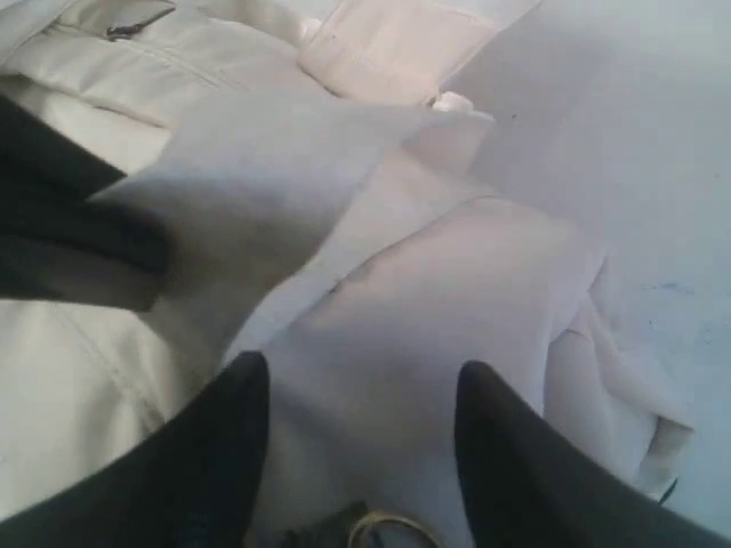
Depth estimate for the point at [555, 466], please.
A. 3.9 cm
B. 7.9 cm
B.
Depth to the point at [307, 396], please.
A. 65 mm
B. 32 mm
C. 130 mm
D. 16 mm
C.
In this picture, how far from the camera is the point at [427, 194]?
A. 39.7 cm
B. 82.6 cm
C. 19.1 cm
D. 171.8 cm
C.
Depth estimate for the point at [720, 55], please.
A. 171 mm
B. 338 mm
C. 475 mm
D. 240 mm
D.
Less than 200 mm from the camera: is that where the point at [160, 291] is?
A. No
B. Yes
B.
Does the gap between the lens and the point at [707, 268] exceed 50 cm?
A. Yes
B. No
B.
